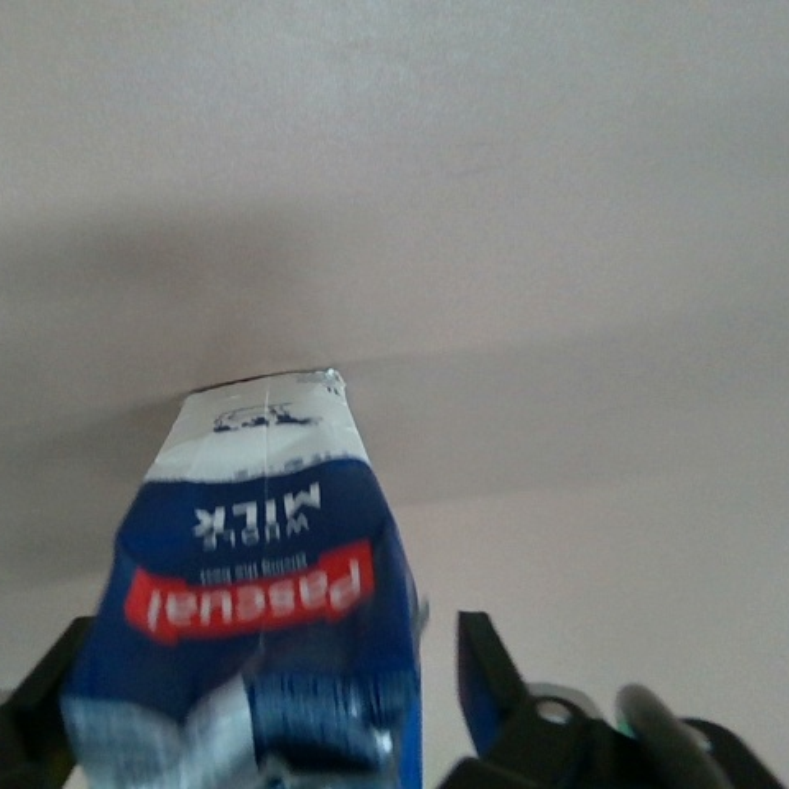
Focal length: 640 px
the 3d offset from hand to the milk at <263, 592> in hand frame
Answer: Left 0.3 centimetres / up 1.7 centimetres / back 1.6 centimetres
